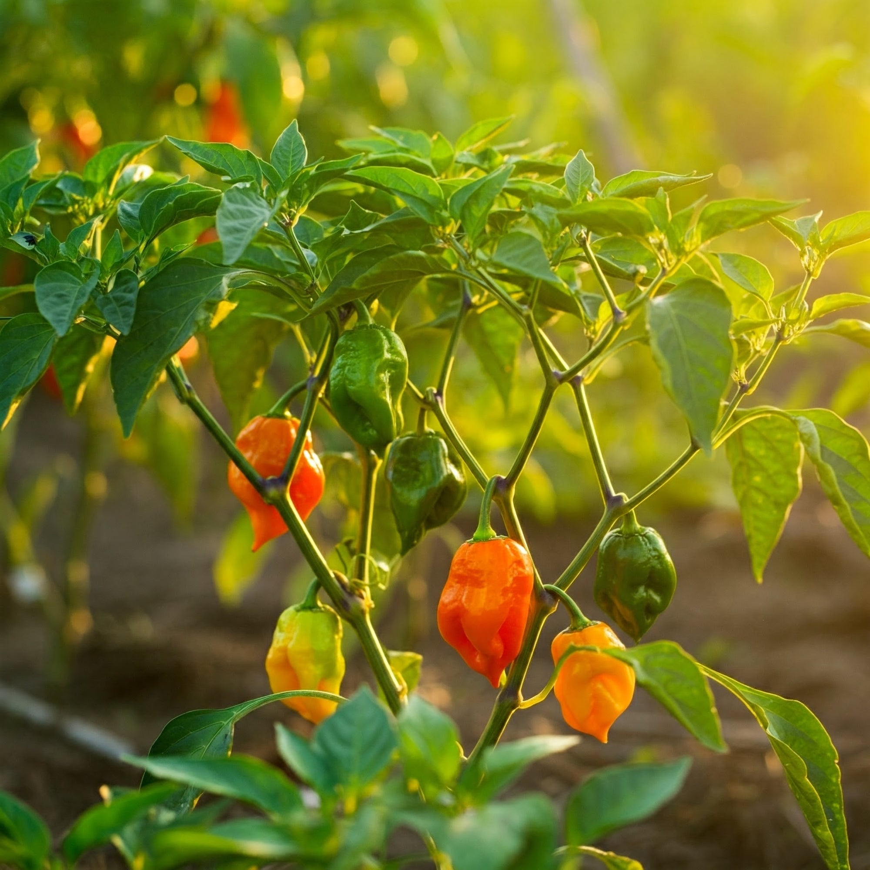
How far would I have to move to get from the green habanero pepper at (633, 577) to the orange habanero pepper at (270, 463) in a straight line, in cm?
Approx. 13.5 centimeters
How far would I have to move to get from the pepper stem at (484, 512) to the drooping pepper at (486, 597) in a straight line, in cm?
Approx. 2.7 centimeters
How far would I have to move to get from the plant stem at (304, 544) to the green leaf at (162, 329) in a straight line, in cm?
Approx. 9.1 centimeters
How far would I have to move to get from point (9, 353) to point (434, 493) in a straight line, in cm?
Approx. 14.7 centimeters
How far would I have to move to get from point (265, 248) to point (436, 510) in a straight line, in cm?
Approx. 11.0 centimeters
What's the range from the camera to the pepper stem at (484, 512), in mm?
Approx. 497 millimeters
